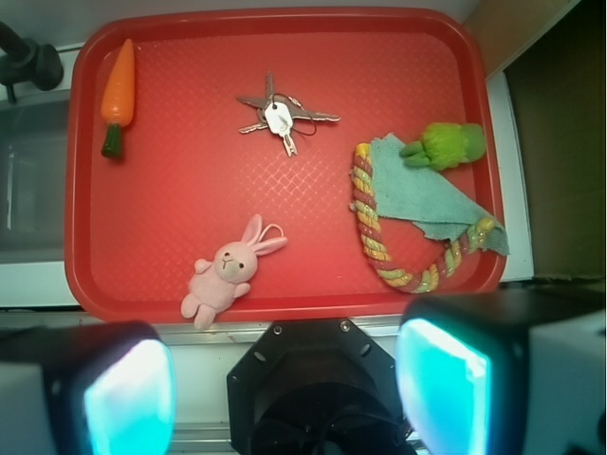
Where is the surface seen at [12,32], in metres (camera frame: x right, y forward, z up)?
(-0.260, 0.255, 0.189)

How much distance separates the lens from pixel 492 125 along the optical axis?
0.278m

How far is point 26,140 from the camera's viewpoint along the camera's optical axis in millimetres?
299

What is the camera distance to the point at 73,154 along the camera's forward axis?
0.281m

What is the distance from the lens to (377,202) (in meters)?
0.281

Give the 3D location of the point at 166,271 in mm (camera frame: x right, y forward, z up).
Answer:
(-111, 284, -36)

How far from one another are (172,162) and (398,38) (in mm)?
257

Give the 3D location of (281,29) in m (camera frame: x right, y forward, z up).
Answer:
(-0.007, 0.303, 0.202)

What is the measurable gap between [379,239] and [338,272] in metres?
0.047

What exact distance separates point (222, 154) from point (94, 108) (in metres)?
0.140

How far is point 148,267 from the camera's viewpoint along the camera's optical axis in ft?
0.934

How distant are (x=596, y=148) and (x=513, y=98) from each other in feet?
0.359

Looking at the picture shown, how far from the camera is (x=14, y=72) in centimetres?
27.6

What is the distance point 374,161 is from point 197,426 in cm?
28.9

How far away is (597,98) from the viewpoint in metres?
0.210

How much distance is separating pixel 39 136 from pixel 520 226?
491mm

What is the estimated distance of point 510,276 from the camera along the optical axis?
29.0 cm

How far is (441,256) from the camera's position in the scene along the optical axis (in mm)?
280
